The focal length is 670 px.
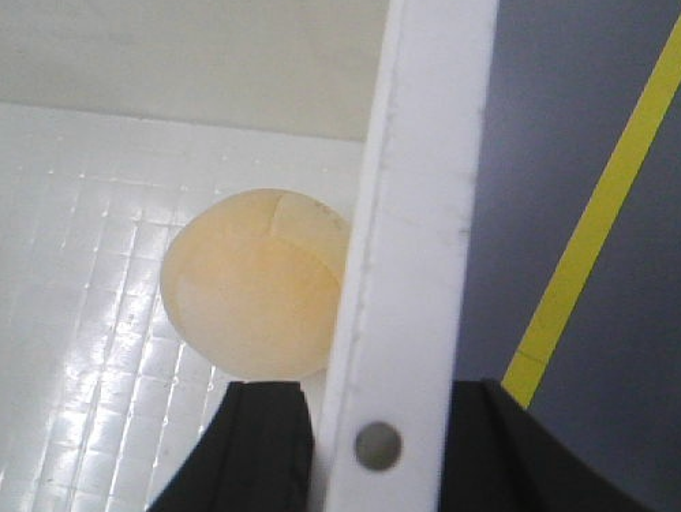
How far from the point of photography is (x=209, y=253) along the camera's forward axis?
27.3cm

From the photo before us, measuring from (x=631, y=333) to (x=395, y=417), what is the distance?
3.330ft

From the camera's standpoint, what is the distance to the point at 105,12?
0.276 metres

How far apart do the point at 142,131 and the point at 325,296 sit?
0.157m

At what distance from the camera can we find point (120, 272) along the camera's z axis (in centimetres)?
33.9

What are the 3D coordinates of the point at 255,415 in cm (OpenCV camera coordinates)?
(-1.2, 2.4, 10.0)

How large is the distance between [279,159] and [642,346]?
2.727 ft

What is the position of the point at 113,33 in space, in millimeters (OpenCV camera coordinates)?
(-96, -94, 289)

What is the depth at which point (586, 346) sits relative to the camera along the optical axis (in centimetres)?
98.5

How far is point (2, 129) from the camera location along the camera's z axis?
376 mm

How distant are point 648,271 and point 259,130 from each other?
0.833 meters

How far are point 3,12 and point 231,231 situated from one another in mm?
135

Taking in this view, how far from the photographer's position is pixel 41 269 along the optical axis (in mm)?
351

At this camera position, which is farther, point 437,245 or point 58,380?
point 58,380

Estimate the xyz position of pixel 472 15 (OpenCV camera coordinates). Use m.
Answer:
(0.020, -0.037, 0.103)

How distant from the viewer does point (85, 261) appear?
13.63 inches

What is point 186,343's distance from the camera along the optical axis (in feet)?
0.935

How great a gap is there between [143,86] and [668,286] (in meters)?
0.899

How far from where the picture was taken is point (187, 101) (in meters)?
0.330

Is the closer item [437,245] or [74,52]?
[437,245]

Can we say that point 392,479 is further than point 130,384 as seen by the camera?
No
